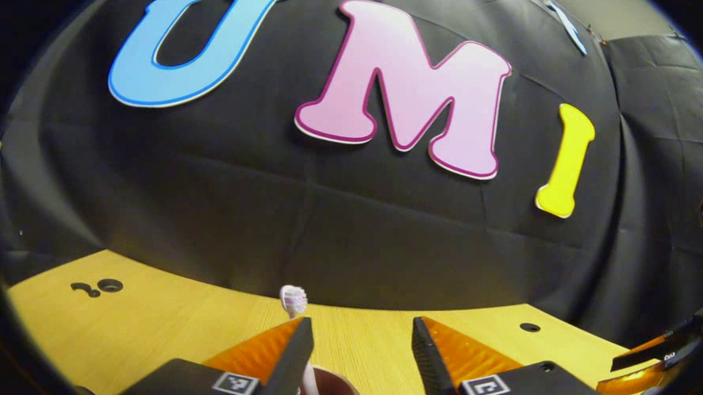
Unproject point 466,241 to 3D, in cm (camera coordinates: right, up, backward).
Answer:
(21.4, -9.2, -43.1)

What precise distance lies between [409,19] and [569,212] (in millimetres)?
599

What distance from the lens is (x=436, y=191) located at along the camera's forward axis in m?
0.399

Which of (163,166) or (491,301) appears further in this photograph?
(491,301)

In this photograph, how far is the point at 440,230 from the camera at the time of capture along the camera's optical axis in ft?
1.368

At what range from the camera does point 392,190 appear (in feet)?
1.274

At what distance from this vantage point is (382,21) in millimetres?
322

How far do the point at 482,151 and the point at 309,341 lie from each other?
0.411 meters

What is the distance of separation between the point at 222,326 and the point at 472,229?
455 millimetres

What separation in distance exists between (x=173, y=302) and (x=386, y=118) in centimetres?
46.3

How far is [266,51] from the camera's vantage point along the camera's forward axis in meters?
0.307

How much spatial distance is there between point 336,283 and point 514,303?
48.3 cm

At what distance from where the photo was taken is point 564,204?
1.472ft

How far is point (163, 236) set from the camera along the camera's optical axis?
1.154ft

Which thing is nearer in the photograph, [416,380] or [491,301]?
[416,380]

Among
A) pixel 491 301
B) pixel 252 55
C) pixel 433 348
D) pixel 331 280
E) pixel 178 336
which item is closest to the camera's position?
pixel 433 348

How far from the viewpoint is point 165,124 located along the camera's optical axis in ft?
0.989

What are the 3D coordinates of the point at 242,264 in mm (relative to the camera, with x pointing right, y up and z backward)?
(-186, -126, -389)

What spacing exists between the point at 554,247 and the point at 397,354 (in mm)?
495

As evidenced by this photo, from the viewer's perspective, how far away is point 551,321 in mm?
412

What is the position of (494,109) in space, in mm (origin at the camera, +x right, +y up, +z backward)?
(254, 185, -381)

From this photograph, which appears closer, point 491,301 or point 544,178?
point 544,178

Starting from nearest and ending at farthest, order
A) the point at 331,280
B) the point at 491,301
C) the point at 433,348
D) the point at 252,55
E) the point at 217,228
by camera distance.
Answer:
1. the point at 433,348
2. the point at 252,55
3. the point at 217,228
4. the point at 331,280
5. the point at 491,301
